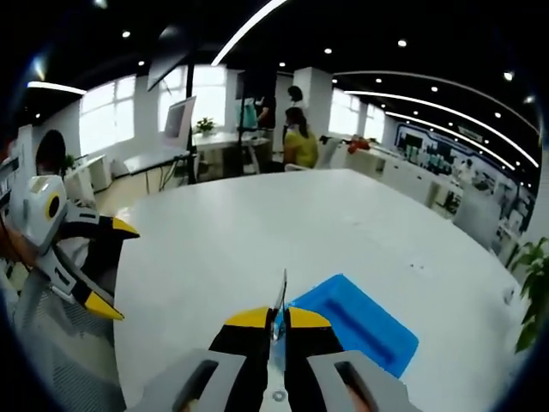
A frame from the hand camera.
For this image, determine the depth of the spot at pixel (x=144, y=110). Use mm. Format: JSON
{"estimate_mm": 2748}
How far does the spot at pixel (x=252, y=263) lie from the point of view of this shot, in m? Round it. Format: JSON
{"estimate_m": 0.33}
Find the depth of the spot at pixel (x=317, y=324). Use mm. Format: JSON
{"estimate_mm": 77}
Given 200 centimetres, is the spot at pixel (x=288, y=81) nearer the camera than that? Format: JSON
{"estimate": false}
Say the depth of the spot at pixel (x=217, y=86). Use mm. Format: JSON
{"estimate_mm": 3144}
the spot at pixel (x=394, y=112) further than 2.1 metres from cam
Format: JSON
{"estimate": true}
